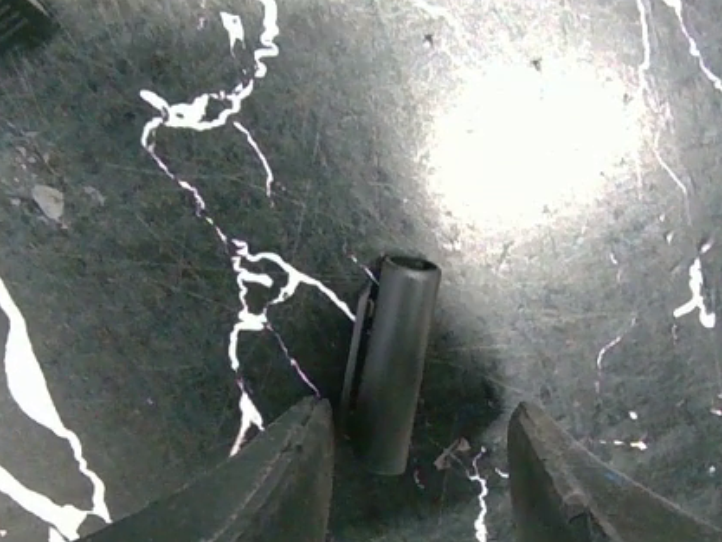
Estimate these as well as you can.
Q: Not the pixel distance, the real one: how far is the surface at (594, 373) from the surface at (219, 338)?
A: roughly 7.7cm
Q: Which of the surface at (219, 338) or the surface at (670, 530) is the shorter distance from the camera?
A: the surface at (670, 530)
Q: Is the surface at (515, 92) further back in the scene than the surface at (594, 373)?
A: no
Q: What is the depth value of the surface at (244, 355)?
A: roughly 14.4cm
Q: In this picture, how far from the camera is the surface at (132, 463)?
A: roughly 14.8cm
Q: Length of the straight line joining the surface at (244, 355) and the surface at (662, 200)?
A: roughly 8.7cm
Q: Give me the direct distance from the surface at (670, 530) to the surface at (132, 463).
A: roughly 10.6cm
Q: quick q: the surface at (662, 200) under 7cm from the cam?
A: no
